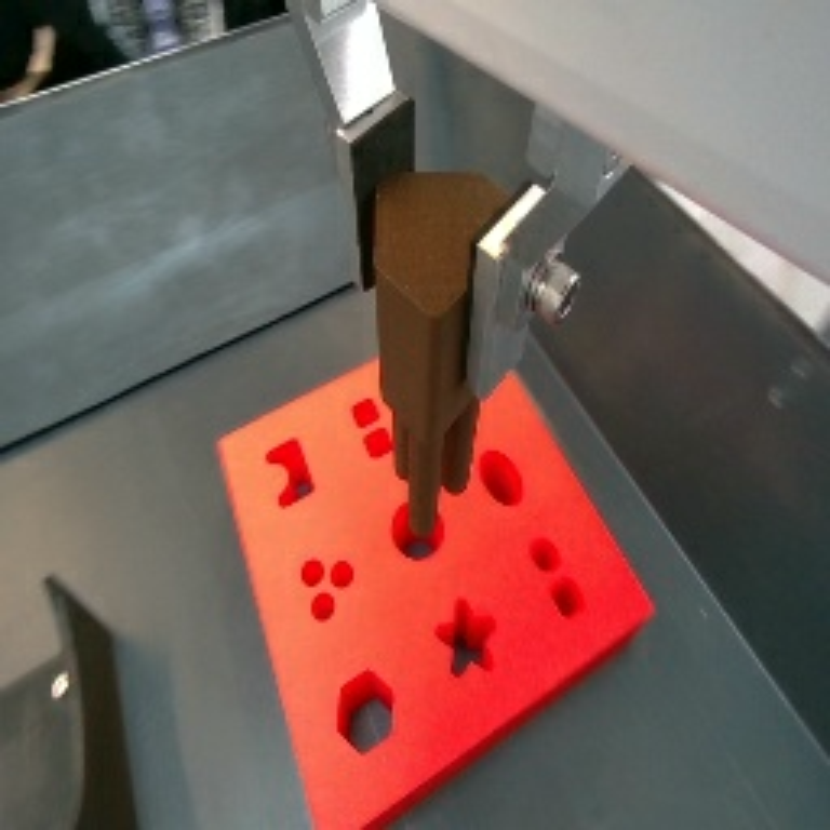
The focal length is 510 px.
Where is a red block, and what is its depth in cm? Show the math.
Location: (520, 588)
Edge pixels: (271, 649), (573, 472)
Size in pixels = sqrt((573 - 271)^2 + (649 - 472)^2) = 350 px
Actual size: about 22.7 cm
Distance from the camera = focal length * actual size / size in pixels = 510 * 22.7 / 350 = 33.1 cm
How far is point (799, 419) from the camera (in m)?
0.293
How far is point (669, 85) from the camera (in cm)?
6.2
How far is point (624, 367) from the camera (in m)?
0.403
